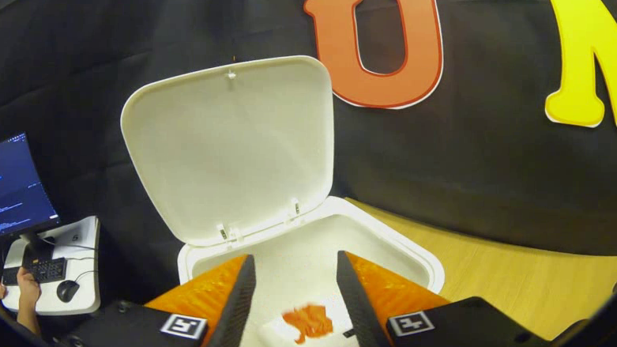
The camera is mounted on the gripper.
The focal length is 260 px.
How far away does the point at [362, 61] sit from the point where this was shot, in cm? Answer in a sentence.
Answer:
The z-distance from the camera to the point at [362, 61] is 41.3 centimeters.
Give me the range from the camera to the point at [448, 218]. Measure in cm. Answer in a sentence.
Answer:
The image puts the point at [448, 218] at a depth of 43.7 centimeters.
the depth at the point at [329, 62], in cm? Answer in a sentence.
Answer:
The distance between the lens and the point at [329, 62] is 46.3 centimeters.
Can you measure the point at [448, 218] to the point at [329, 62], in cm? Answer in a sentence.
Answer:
The point at [329, 62] lies at a distance from the point at [448, 218] of about 43.2 centimeters.
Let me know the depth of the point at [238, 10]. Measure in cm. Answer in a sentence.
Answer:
The point at [238, 10] has a depth from the camera of 56.8 centimeters.
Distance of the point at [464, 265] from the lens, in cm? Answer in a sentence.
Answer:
The camera sees the point at [464, 265] at a depth of 44.3 centimeters.
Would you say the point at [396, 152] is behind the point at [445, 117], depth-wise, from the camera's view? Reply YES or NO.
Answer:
YES
